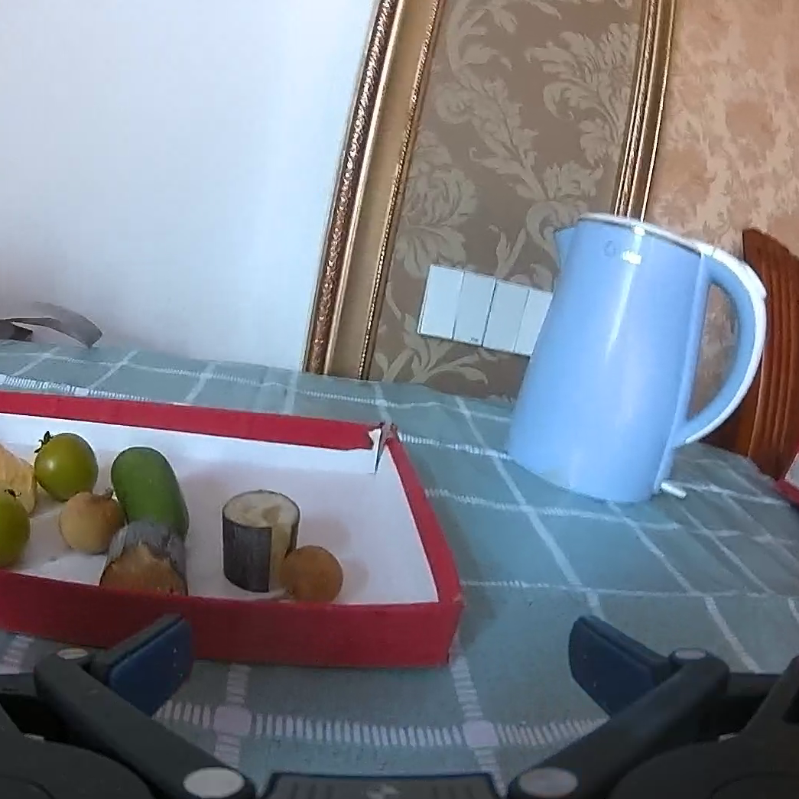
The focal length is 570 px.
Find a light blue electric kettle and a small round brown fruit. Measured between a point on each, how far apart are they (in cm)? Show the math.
Light blue electric kettle: at (599, 416), depth ~ 44.1 cm
Small round brown fruit: at (311, 575), depth ~ 23.5 cm
Offset in the image plane ~ 22.8 cm
Depth offset = 44.1 - 23.5 = 20.6 cm
Straight-line distance = sqrt(offset in the image plane**2 + depth offset**2) = sqrt(22.8**2 + 20.6**2) = 30.7 cm
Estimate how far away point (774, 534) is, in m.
0.46
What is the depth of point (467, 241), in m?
0.66
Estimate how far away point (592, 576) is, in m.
0.33
